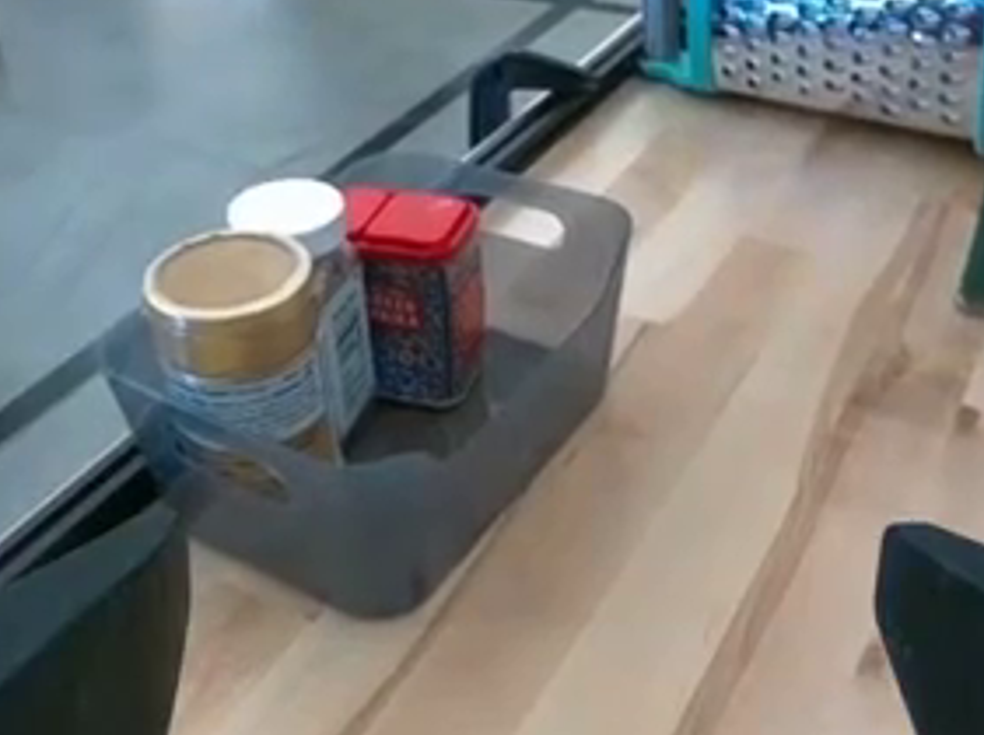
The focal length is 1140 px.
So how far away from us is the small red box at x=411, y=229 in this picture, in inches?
16.4 in.
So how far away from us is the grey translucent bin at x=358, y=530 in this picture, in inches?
13.8 in.
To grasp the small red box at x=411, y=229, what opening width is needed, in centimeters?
4.2 cm.
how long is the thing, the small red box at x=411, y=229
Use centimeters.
7.9 cm.
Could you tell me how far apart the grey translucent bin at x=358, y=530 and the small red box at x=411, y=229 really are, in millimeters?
122 mm.
